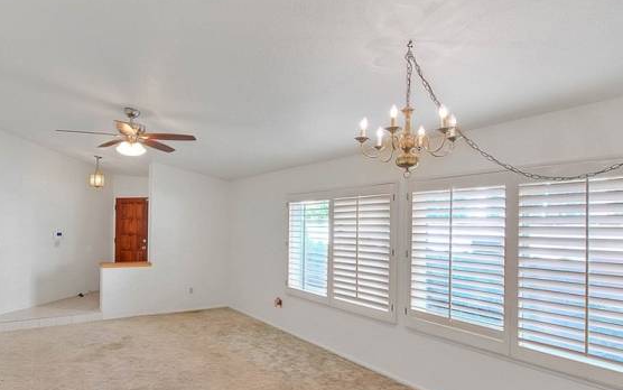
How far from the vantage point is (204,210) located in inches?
272

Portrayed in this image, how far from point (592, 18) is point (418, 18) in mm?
747

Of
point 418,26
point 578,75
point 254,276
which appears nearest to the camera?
point 418,26

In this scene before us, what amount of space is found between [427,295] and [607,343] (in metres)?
1.31

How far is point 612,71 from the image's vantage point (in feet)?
7.81

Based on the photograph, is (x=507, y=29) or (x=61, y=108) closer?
(x=507, y=29)

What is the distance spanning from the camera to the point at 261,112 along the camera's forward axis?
11.5 feet

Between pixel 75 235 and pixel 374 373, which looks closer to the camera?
pixel 374 373

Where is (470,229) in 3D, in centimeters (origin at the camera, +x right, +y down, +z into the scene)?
(133, 30, 339)

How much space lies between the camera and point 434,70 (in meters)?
2.42

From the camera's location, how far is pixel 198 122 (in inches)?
157

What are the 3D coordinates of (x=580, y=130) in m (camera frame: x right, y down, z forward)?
(1.86, -0.44, 2.90)

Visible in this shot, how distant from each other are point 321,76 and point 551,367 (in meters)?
2.65

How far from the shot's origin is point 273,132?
160 inches

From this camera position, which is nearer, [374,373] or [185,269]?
[374,373]

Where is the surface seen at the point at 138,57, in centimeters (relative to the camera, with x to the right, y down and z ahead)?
(-128, -100, 260)

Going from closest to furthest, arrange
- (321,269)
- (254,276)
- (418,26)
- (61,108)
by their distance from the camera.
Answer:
(418,26)
(61,108)
(321,269)
(254,276)

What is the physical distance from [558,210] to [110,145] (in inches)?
163

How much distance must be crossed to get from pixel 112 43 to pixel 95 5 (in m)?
0.42

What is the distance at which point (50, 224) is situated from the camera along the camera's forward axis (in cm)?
627

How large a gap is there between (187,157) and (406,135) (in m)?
4.49

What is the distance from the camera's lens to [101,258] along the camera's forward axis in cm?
766

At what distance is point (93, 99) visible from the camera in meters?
3.49
